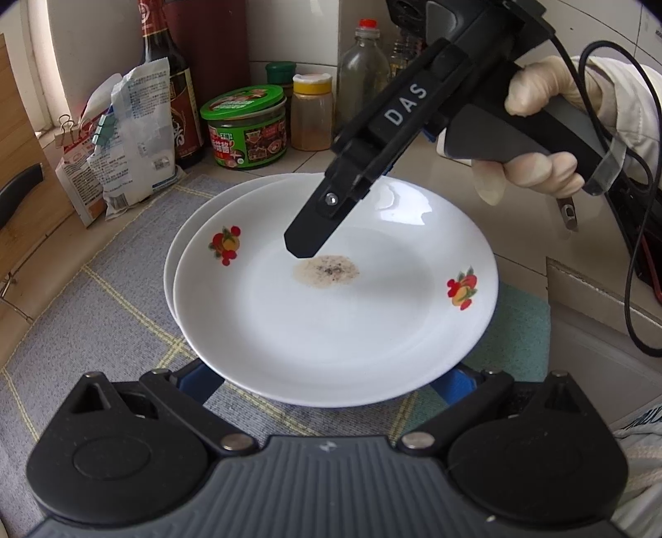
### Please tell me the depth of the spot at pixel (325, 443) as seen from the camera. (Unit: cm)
6.0 cm

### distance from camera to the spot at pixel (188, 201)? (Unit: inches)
11.9 in

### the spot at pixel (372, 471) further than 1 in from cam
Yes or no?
Yes

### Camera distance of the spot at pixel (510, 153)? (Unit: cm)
13.5 cm

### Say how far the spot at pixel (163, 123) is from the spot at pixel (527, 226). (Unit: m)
0.420 m

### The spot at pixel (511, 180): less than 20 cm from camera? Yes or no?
Yes

